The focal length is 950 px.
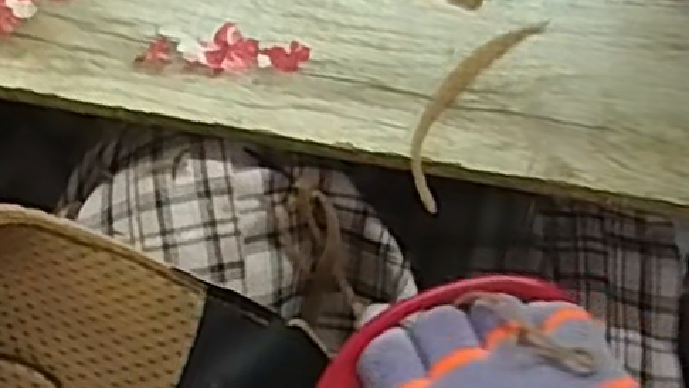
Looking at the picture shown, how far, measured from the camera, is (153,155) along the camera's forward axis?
15.00 inches

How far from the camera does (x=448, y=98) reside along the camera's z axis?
14.91 inches

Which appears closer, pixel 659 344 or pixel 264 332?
pixel 264 332

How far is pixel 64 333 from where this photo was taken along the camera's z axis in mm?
332

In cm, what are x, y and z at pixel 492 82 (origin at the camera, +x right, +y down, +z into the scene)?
(5.9, -4.4, 38.3)

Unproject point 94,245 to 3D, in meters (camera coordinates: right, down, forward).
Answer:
(-0.088, 0.018, 0.333)

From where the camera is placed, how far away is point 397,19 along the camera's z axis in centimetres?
38.9

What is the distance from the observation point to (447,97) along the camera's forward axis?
0.38 metres

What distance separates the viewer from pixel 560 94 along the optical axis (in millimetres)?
384

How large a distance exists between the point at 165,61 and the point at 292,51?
2.01 inches

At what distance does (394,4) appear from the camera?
1.281 feet

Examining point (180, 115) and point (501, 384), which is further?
point (180, 115)

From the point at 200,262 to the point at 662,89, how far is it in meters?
0.20

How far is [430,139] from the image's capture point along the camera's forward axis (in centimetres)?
37.3

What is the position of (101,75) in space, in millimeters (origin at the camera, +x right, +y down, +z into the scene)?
(-96, -47, 369)

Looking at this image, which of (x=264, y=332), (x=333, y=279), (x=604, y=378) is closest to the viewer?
(x=604, y=378)

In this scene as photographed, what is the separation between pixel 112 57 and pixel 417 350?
0.17 metres

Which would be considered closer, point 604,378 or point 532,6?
point 604,378

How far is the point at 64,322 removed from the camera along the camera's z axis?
33.2 centimetres

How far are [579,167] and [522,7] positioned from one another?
7.0 cm

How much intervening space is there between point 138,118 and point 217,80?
0.114 ft

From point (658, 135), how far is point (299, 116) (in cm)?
14.2

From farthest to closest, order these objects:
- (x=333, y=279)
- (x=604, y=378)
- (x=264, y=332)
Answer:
(x=333, y=279) > (x=264, y=332) > (x=604, y=378)
